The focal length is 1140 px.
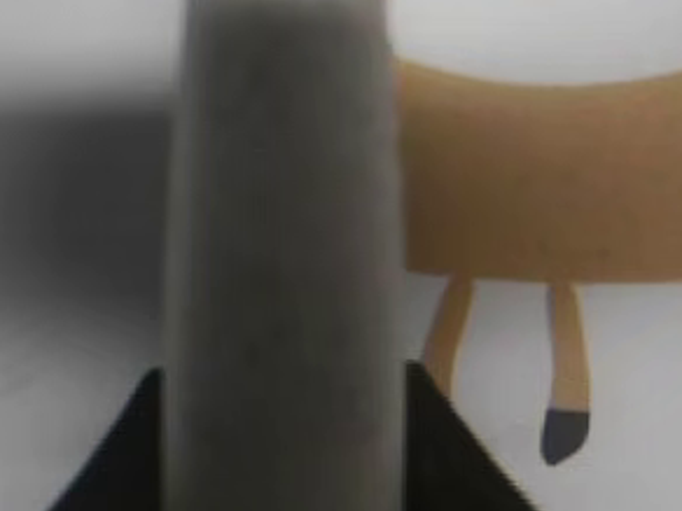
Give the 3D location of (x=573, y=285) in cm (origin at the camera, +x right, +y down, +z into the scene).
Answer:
(2.7, 0.3, 13.3)

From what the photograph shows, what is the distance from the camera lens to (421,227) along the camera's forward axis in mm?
131

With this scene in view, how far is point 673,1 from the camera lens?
0.408 feet

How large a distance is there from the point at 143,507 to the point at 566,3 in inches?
2.78

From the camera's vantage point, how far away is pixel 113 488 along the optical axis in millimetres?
93

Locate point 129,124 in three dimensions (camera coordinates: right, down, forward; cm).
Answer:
(-2.4, -1.5, 12.9)

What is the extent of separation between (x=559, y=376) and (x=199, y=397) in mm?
60

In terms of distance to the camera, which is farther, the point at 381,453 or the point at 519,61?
the point at 519,61

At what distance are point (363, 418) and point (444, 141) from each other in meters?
0.048

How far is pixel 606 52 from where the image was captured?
12.6cm

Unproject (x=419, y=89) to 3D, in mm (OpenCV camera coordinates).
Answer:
(9, -18, 127)

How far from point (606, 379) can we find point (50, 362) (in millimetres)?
66

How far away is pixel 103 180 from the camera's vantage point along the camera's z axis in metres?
0.130

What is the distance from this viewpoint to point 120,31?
0.413 feet

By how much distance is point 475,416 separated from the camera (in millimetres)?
138

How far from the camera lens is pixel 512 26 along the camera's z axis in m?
0.125

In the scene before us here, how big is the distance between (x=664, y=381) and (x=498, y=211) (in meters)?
0.029

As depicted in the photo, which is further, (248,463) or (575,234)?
(575,234)

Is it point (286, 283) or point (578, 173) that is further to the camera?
point (578, 173)

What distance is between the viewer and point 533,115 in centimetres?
12.8
